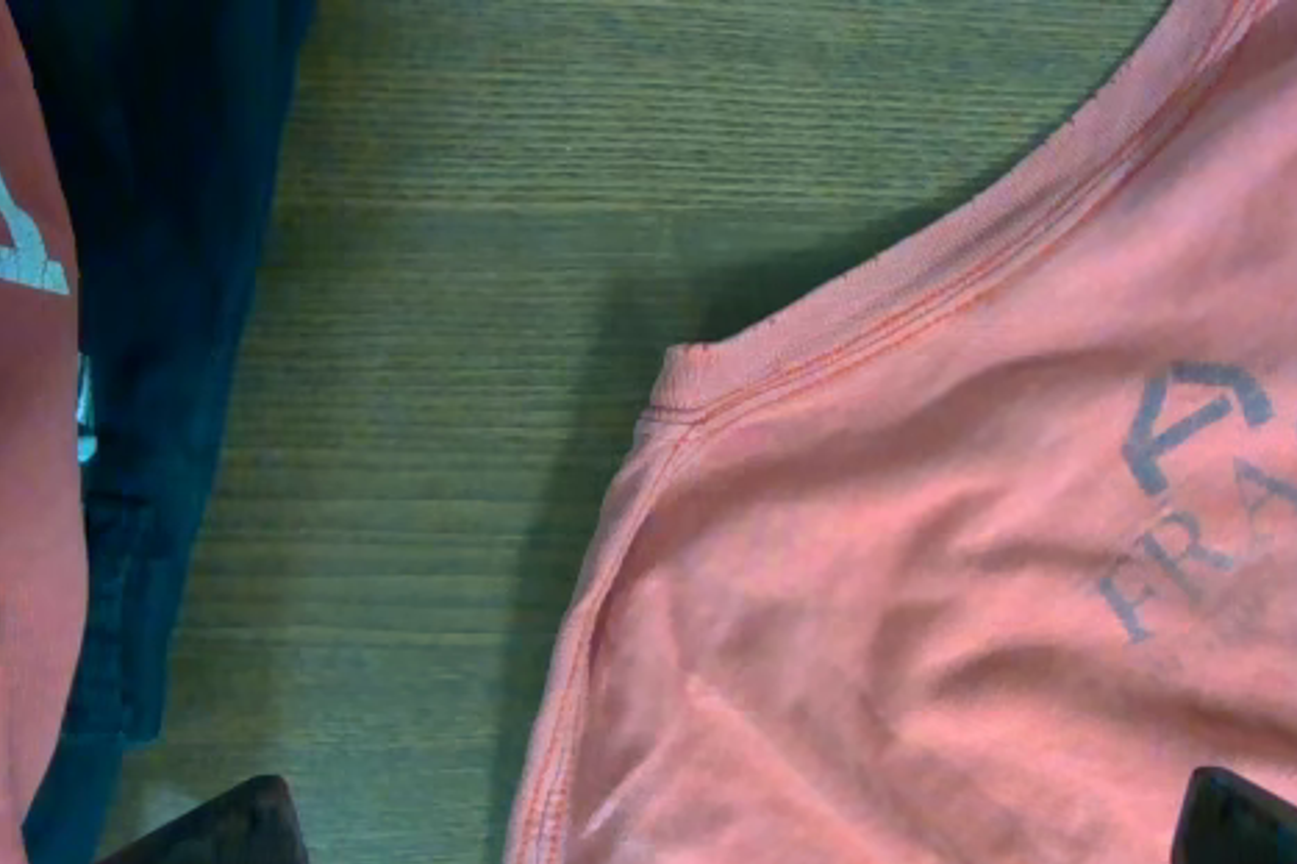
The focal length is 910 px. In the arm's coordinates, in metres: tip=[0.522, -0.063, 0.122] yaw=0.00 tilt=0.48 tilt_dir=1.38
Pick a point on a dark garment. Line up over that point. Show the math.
Dark garment: at (162, 70)
Going straight down, the gripper lands at: (691, 648)
Offset right in the picture: about -0.104 m
Offset up in the picture: about 0.117 m
Picture right, in the arm's axes = (cos(yaw), sin(yaw)) = (cos(0.00), sin(0.00)) = (1.000, 0.000)
Picture up, in the arm's axes = (-sin(yaw), cos(yaw)) = (0.000, 1.000)
Move = offset right * picture right + offset up * picture up = -0.104 * (1.000, 0.000) + 0.117 * (0.000, 1.000) = (-0.104, 0.117) m
Goal = tip + move = (0.522, -0.063) + (-0.104, 0.117) = (0.418, 0.054) m
Length of the move = sqrt((-0.104)^2 + 0.117^2) = 0.157 m
Lined up already (within 0.02 m)? 0.157 >= 0.02, so no
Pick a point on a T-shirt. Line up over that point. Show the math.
T-shirt: at (1137, 501)
Going straight down, the gripper lands at: (691, 648)
Offset right in the picture: about 0.114 m
Offset up in the picture: about 0.036 m
Picture right, in the arm's axes = (cos(yaw), sin(yaw)) = (cos(0.00), sin(0.00)) = (1.000, 0.000)
Picture up, in the arm's axes = (-sin(yaw), cos(yaw)) = (0.000, 1.000)
Move = offset right * picture right + offset up * picture up = 0.114 * (1.000, 0.000) + 0.036 * (0.000, 1.000) = (0.114, 0.036) m
Goal = tip + move = (0.522, -0.063) + (0.114, 0.036) = (0.636, -0.027) m
Length of the move = sqrt(0.114^2 + 0.036^2) = 0.120 m
Lined up already (within 0.02 m)? 0.120 >= 0.02, so no
